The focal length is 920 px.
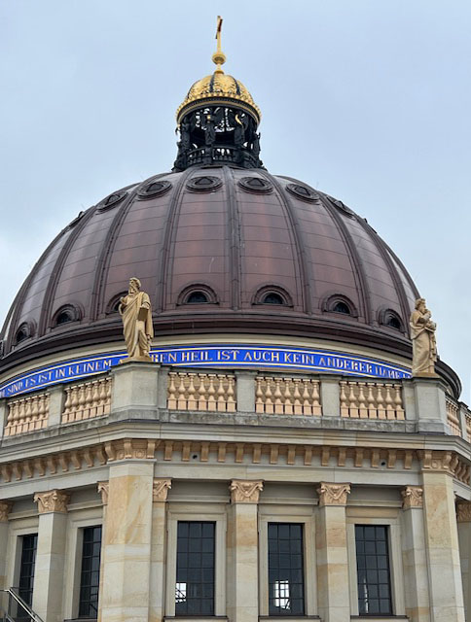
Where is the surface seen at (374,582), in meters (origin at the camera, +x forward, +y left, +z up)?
(21.70, -3.26, -6.39)

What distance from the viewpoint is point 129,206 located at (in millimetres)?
35094

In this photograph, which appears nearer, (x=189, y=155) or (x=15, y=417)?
(x=15, y=417)

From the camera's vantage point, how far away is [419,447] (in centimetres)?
2175

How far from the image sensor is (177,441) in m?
20.9

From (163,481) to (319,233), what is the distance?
1519 centimetres

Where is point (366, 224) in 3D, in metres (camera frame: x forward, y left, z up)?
(37.88, -5.37, 3.53)

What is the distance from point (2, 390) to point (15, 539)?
997 cm

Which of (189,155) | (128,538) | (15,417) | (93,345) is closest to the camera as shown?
(128,538)

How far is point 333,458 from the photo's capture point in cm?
2173

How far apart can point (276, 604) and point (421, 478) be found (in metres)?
4.48

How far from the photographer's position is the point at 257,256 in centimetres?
3159

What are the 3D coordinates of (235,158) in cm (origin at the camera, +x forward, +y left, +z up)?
(4312, 2, 711)

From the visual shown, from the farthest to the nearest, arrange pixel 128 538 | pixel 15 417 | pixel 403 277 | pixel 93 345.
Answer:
pixel 403 277
pixel 93 345
pixel 15 417
pixel 128 538

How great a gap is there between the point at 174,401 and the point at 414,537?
638 centimetres

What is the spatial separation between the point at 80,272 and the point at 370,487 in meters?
15.3

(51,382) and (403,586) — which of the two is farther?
(51,382)

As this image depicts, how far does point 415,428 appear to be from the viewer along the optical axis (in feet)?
72.5

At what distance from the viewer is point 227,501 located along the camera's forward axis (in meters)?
21.4

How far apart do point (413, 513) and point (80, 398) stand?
8.42 meters

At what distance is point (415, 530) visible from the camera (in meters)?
21.4

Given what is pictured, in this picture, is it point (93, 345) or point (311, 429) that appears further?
point (93, 345)

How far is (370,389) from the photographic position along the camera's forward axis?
22.7 metres
